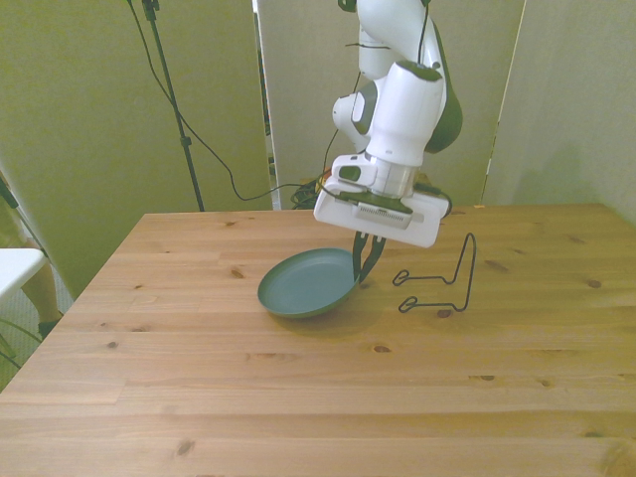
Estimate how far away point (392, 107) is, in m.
0.526
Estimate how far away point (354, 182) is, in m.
0.576
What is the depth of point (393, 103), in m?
0.524
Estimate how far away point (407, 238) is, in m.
0.618
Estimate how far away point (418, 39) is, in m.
0.676
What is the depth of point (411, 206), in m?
0.595
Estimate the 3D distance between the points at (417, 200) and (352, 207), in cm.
10.0
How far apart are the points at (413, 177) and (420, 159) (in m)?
0.027
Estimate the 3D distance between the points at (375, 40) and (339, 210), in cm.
34.8
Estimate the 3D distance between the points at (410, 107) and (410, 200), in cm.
13.9
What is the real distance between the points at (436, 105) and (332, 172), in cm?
16.8
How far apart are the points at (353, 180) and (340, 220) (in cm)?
7.4
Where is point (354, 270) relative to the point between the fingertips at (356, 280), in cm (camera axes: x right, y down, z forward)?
-0.5, -1.9, -2.0
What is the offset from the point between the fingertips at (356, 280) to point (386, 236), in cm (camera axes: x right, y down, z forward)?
4.2, -7.8, -6.0
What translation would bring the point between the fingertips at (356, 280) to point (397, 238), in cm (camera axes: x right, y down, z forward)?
5.9, -7.4, -6.1
